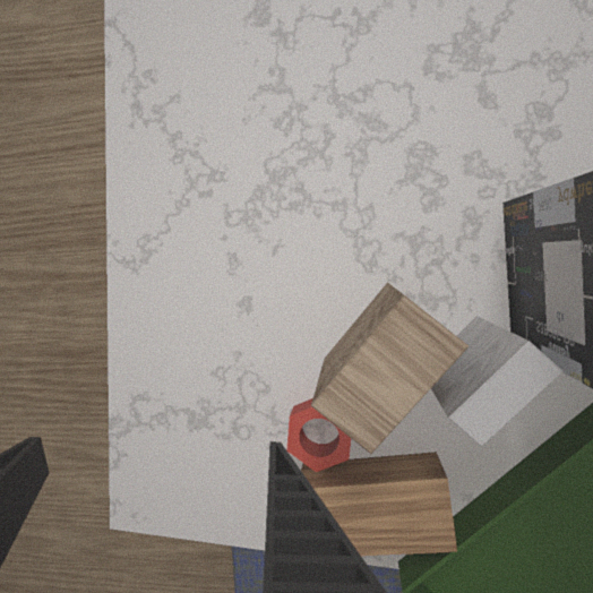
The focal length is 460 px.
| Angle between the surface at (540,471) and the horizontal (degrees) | 90° |
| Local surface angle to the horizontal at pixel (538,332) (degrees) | 90° |
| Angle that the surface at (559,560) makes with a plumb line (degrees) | 90° |
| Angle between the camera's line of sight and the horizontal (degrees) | 82° |
